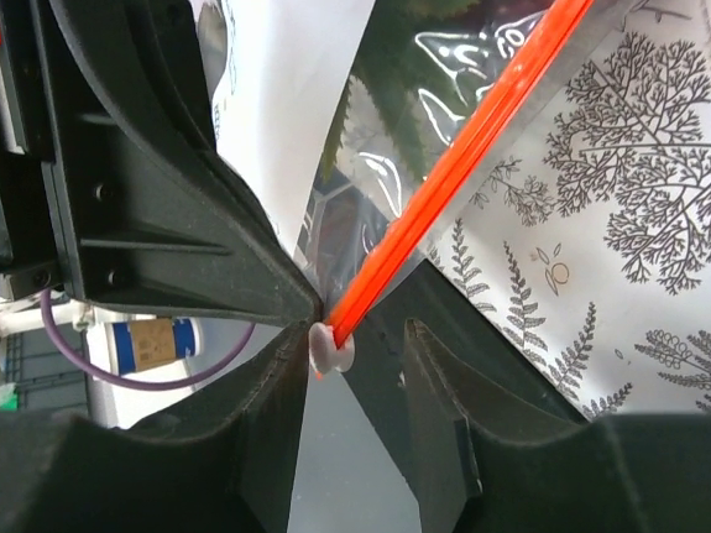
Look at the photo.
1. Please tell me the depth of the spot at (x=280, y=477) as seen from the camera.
I'd say 4.0 in.
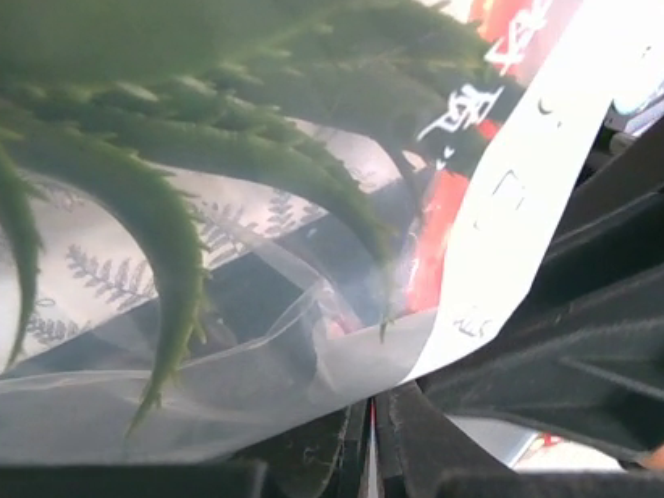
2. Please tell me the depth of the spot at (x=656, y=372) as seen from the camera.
I'd say 6.2 in.
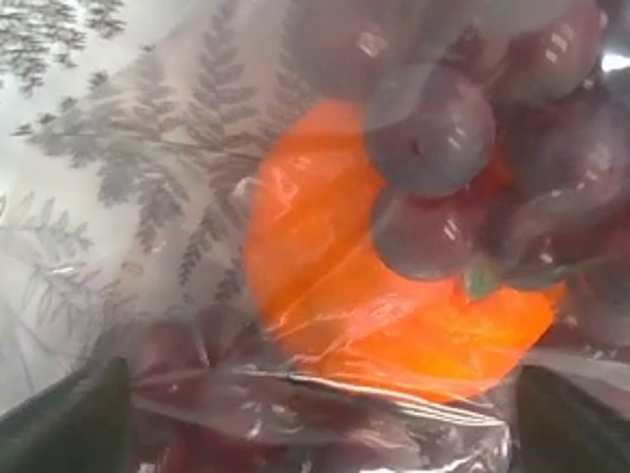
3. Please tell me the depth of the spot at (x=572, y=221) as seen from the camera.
I'd say 5.5 in.
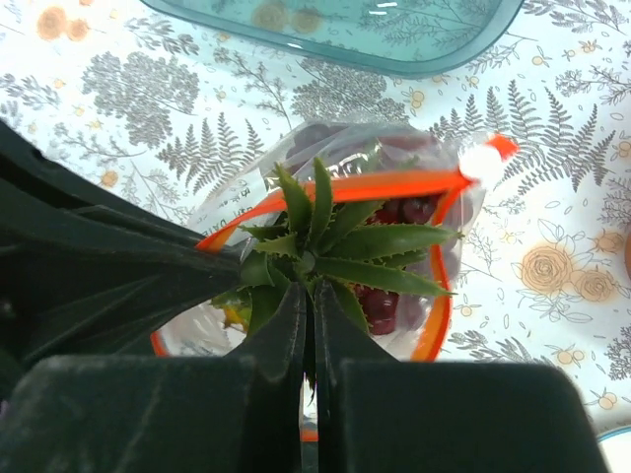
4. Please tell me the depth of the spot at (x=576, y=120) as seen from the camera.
I'd say 13.3 in.
